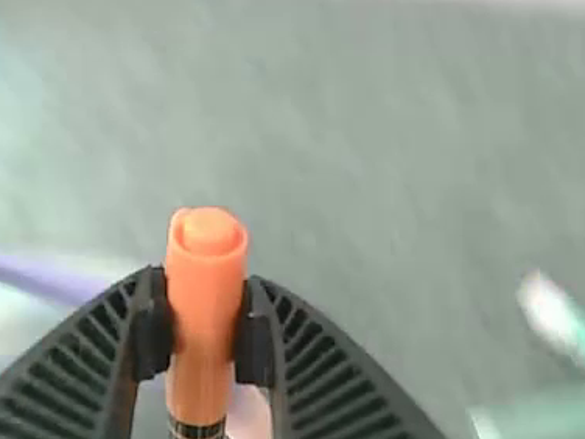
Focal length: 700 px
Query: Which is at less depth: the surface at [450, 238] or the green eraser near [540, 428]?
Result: green eraser near [540, 428]
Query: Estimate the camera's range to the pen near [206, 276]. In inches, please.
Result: 4.7
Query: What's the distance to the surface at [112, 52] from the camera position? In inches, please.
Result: 22.2
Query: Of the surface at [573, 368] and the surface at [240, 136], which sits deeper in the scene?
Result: surface at [240, 136]
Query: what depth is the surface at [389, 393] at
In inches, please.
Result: 4.0
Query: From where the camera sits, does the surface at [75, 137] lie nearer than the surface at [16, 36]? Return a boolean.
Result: True
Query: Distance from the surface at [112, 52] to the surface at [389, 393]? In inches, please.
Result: 20.4
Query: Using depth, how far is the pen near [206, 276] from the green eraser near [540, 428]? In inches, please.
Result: 11.4
